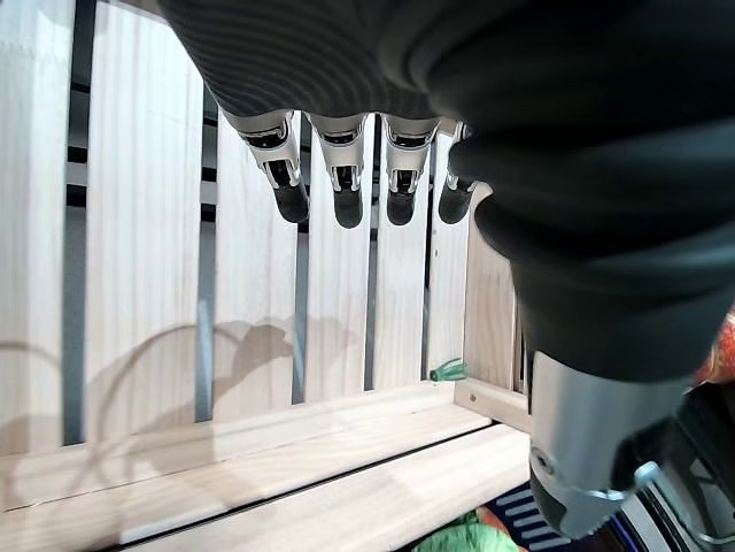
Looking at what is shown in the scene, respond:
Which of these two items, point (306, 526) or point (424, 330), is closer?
point (306, 526)

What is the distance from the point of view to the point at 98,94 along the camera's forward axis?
205 mm

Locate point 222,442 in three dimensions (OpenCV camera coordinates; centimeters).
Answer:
(-9.9, 9.3, 23.6)

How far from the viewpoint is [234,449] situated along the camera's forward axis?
0.770 feet

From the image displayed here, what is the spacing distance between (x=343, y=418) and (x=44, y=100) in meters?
0.27

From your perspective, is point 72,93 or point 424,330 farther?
point 424,330

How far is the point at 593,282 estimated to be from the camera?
0.155 ft

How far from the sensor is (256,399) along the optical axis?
262 mm

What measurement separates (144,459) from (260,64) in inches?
8.82

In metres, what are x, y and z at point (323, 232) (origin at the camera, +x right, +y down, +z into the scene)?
(-0.041, -0.052, 0.284)

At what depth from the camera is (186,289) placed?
0.24 meters

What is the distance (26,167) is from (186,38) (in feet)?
0.62

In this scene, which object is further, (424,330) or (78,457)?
(424,330)

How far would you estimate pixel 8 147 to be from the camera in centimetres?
18.6

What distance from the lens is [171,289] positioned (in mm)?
232

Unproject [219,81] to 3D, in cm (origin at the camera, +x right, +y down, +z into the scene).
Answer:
(-3.6, -5.1, 8.4)

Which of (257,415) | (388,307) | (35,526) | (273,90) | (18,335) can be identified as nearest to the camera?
(273,90)

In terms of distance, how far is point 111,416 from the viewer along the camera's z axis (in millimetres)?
221

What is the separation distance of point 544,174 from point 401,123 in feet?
0.30

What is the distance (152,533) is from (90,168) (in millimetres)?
196

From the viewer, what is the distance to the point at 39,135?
19.3cm

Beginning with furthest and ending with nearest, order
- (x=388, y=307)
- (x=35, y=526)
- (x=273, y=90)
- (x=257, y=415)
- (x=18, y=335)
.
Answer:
(x=388, y=307)
(x=257, y=415)
(x=18, y=335)
(x=35, y=526)
(x=273, y=90)

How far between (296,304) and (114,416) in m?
0.13
